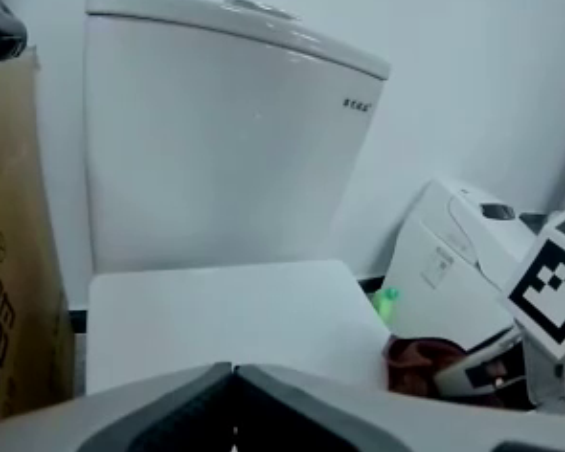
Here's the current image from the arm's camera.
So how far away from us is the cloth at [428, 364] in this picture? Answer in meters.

0.265 meters from the camera.

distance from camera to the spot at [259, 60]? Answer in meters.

Maybe 0.267 meters.

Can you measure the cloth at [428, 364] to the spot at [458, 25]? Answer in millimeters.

Around 798 millimeters, point to point.

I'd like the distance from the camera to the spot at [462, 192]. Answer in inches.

The depth is 29.9 inches.

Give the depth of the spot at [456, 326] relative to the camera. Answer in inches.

I'd say 27.8 inches.

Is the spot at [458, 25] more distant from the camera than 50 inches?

No

